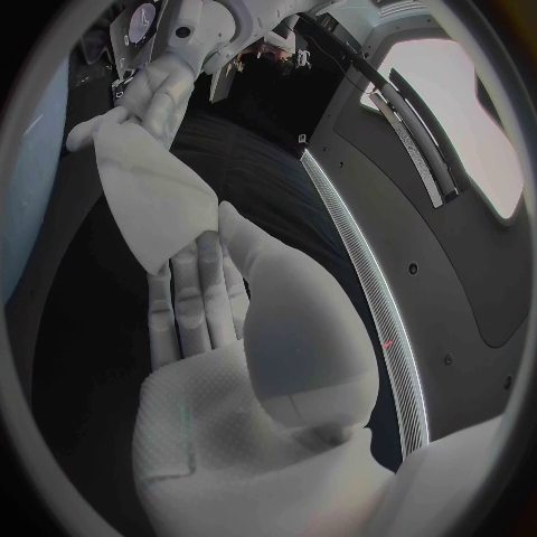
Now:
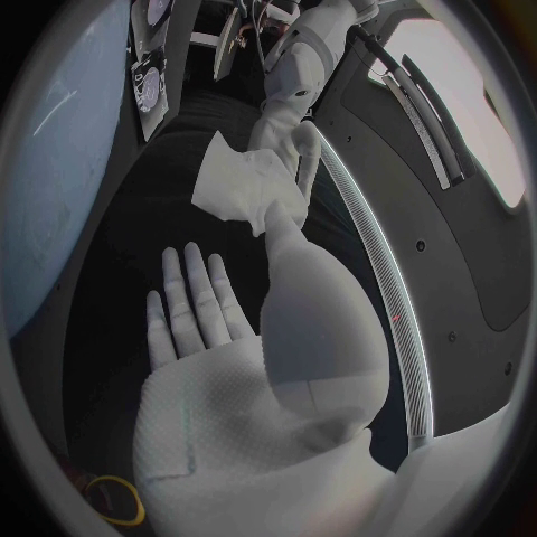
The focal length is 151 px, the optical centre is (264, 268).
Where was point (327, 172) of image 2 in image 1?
[319, 197]
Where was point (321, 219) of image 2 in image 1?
[314, 245]
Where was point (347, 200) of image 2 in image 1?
[339, 225]
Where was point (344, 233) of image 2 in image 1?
[334, 258]
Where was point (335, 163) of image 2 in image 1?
[327, 189]
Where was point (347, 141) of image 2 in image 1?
[339, 166]
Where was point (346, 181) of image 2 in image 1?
[338, 206]
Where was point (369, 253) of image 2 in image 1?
[361, 278]
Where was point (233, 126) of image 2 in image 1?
[228, 149]
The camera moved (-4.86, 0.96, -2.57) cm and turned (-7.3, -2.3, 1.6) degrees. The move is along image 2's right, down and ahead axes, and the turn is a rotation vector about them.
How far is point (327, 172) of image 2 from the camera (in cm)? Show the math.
Same point in image 1: (319, 197)
Lens distortion: too large to triangulate
Depth ≈ 186.1 cm
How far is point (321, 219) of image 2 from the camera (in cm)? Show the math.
Same point in image 1: (314, 245)
Lens distortion: too large to triangulate
Depth ≈ 126.0 cm
